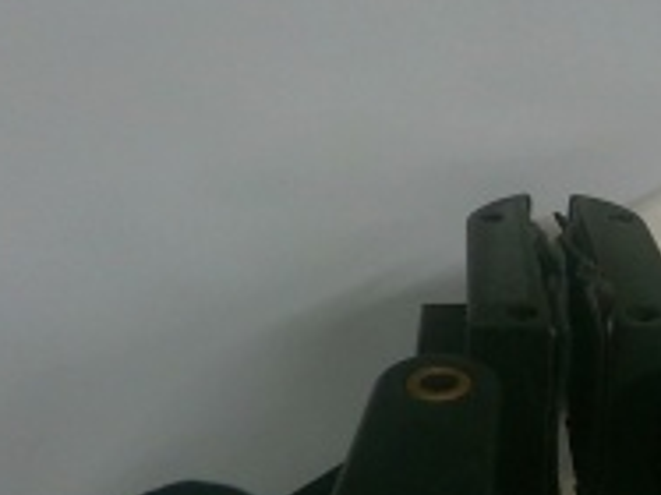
How far would I have to move to get from the point at (83, 22) to the point at (655, 355) in a straight line in centimeters? Reply in plain English. The point at (83, 22) and the point at (655, 355) are 14.0 centimeters apart.
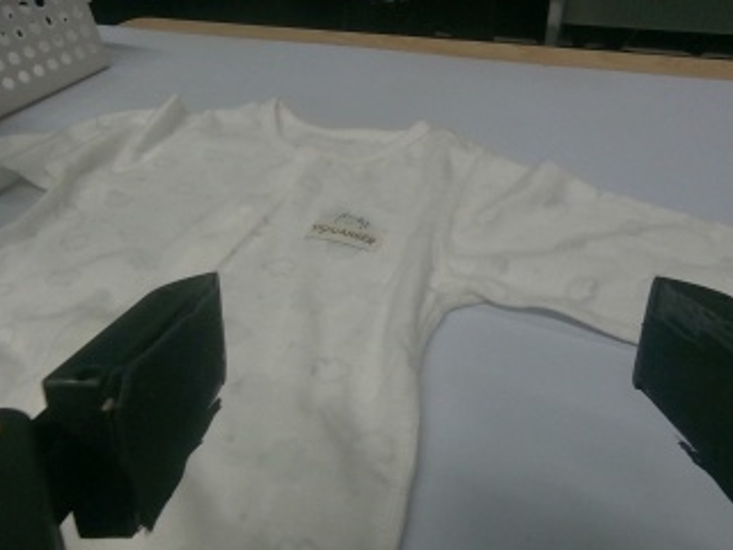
How far would I have to move to get from the point at (544, 521) to the point at (431, 276) in a straight line in centimeters? Reply in plain English. The point at (544, 521) and the point at (431, 276) are 11.3 centimeters apart.
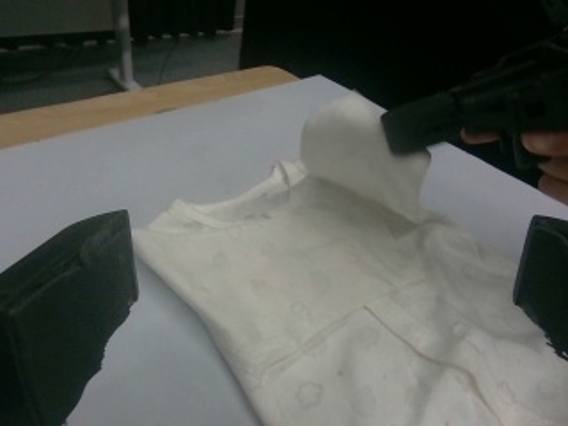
How far would I have to move to get from the point at (78, 270) to the point at (132, 378) in a straight line in centimeters? Reply in plain English. The point at (78, 270) and the point at (132, 378) are 16.4 centimeters apart.
